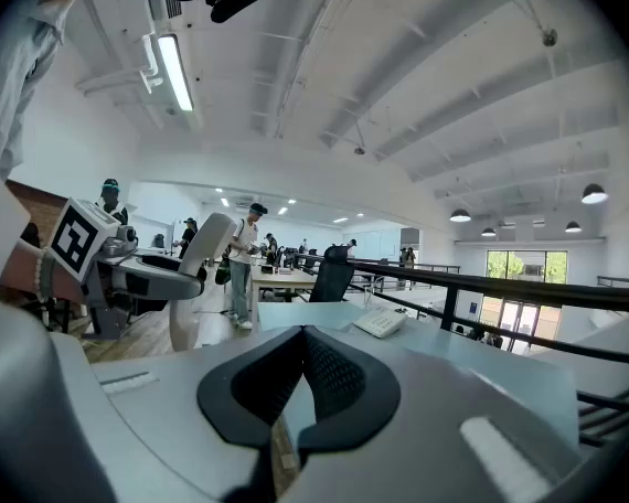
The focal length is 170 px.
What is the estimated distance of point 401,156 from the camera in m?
3.816

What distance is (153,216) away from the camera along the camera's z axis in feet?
11.315

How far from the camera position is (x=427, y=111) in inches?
88.65

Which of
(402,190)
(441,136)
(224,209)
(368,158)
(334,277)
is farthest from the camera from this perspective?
(224,209)

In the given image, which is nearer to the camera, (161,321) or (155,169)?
(161,321)

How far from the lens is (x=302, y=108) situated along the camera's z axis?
8.251 ft

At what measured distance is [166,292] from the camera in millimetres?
140

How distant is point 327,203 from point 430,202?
4076 mm

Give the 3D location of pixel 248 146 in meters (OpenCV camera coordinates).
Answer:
(-1.411, -2.300, 3.097)

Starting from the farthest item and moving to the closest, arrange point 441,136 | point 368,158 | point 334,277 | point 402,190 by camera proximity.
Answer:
point 402,190
point 368,158
point 441,136
point 334,277

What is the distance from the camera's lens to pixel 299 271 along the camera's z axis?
8.157 feet

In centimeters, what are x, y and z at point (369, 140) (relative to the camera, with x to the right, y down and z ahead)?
(132.5, -261.1, 343.1)

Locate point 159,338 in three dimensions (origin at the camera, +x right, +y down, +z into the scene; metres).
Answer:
(-1.712, 0.994, 1.317)

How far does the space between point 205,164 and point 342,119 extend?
9.683ft

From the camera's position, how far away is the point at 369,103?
2170 mm

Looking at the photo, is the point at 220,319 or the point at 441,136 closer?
the point at 220,319

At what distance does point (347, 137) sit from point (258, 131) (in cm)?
194.5

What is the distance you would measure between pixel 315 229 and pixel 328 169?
100.68 inches

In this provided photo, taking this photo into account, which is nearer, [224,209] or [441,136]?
[441,136]

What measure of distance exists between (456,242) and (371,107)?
6675 millimetres

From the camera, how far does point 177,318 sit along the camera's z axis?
0.545 ft

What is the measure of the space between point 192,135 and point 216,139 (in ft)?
1.855

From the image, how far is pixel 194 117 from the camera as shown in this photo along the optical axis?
2.004 meters
